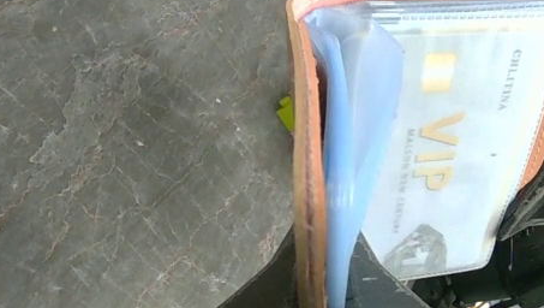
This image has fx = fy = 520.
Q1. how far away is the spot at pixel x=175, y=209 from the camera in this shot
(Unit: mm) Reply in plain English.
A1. The estimated depth of the spot at pixel x=175, y=209 from the camera is 314 millimetres.

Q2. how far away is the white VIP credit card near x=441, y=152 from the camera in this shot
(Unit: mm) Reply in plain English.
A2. The estimated depth of the white VIP credit card near x=441, y=152 from the camera is 142 millimetres.

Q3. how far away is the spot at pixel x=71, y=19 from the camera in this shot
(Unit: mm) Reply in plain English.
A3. The estimated depth of the spot at pixel x=71, y=19 from the camera is 305 millimetres.

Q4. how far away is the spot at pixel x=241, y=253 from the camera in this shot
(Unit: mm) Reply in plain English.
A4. The estimated depth of the spot at pixel x=241, y=253 from the camera is 338 millimetres.

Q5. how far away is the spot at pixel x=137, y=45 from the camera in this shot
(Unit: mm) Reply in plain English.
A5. The estimated depth of the spot at pixel x=137, y=45 from the camera is 331 millimetres.

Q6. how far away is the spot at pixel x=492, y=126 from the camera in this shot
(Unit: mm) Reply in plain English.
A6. The estimated depth of the spot at pixel x=492, y=126 from the camera is 139 millimetres.

